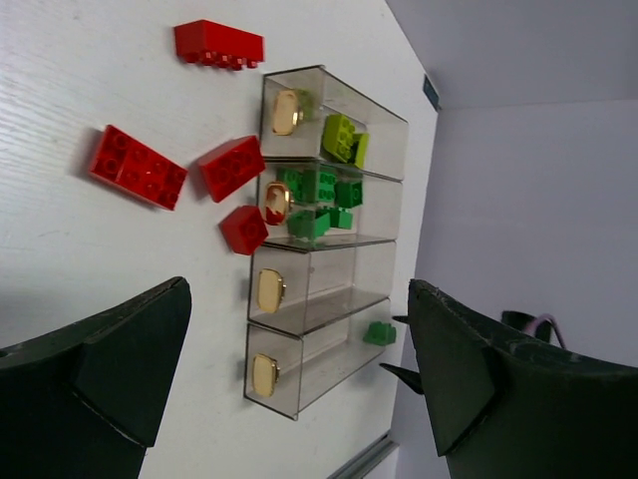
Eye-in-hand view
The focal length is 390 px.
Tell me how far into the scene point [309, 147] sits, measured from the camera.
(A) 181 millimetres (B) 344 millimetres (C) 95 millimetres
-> (B)
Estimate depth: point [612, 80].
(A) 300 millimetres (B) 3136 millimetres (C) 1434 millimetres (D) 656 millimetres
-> (D)
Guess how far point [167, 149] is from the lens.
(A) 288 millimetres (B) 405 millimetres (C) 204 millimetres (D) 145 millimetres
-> (A)
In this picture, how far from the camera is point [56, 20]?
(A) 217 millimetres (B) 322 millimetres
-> (A)
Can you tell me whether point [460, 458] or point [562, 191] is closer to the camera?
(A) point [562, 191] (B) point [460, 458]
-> (B)
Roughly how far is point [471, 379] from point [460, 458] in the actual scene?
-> 23 millimetres
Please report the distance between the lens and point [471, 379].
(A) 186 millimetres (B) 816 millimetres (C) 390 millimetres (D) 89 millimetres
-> (D)
